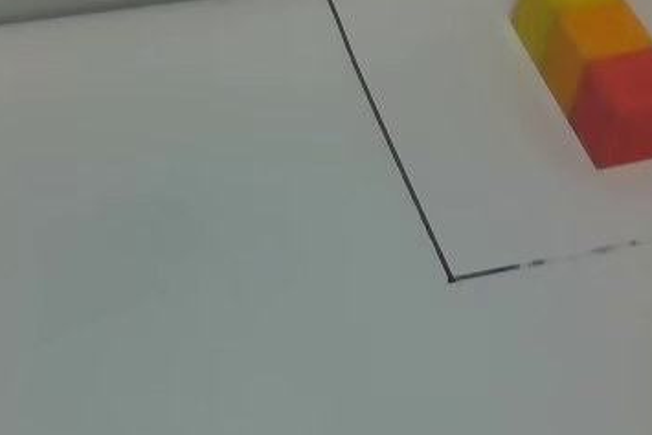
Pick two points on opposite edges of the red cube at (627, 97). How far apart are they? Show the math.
True size ≈ 5.4 cm
Opposite edges: (618, 55), (641, 159)
Size in pixels = √((641 - 618)² + (159 - 55)²) = 107 px
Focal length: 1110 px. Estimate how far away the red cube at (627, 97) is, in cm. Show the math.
Depth = focal length × true size / size in pixels = 1110 × 5.4 / 107 = 56.0 cm
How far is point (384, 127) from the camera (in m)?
0.60
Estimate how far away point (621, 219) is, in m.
0.56
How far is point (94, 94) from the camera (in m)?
0.61
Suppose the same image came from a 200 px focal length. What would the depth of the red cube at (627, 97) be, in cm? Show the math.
Depth = focal length × true size / size in pixels = 200 × 5.4 / 107 = 10.1 cm
